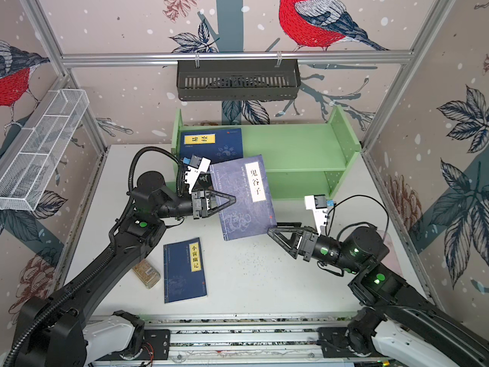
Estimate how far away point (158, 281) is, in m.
0.852
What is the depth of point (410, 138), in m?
0.978
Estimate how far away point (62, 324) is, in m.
0.395
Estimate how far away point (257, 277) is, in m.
0.867
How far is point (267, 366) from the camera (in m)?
0.718
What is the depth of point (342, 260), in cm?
58.6
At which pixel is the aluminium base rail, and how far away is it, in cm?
(206, 349), 73.9 cm
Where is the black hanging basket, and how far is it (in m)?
(277, 78), 0.949 m
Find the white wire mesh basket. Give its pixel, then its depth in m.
(32, 168), 0.749 m
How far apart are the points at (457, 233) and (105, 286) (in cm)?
92.7
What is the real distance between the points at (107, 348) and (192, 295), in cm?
30.1
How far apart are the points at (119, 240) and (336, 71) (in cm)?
92.6
